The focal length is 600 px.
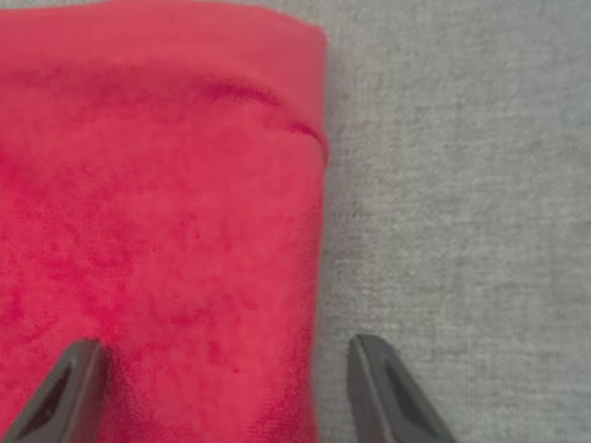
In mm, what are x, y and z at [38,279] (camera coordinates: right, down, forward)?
(-48, 11, 109)

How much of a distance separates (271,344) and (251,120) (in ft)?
0.137

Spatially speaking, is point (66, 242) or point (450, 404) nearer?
point (450, 404)

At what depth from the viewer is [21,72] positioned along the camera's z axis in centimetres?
12.2

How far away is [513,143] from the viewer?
106mm

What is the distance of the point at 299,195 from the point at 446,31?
0.153 ft

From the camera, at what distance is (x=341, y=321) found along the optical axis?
0.327ft

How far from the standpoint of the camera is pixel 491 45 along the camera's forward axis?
119 millimetres

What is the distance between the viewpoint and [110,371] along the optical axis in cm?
9.9

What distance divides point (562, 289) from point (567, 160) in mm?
22

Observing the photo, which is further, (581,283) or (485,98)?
(485,98)

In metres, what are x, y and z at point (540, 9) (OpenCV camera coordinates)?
(0.043, -0.037, 0.120)

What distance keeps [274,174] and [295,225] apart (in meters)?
0.010

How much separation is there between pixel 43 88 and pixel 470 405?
9.8cm

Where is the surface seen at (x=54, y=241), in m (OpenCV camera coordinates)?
(-0.046, 0.004, 0.112)

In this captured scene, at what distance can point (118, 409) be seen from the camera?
0.095m

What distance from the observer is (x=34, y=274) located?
0.360 ft

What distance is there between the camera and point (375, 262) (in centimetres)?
10.3

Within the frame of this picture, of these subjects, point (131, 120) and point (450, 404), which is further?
point (131, 120)

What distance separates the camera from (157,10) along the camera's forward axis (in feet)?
0.406
